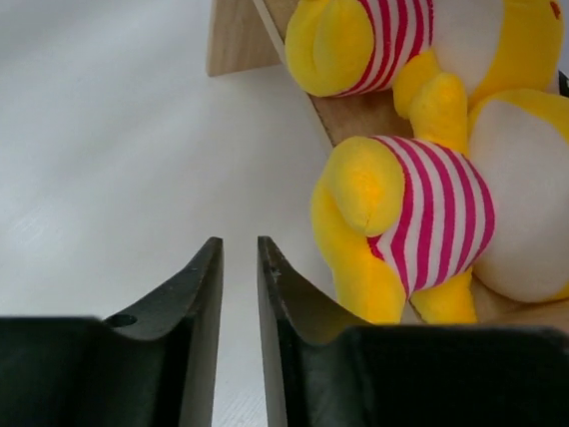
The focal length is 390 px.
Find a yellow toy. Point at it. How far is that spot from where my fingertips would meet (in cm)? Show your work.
Where the fingertips would meet: pixel (239, 244), depth ≈ 14.9 cm
Yellow toy: pixel (479, 18), depth ≈ 22.3 cm
Ahead = object depth − fingertip depth = 22.3 − 14.9 = 7.4 cm
Right of the fingertips ≈ 13.6 cm
Down from the fingertips ≈ -12.0 cm
Distance = √(ahead² + right² + down²) = √(7.4² + 13.6² + (-12.0)²) = 19.6 cm
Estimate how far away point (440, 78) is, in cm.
20.6
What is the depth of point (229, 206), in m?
0.461
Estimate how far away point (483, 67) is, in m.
0.216
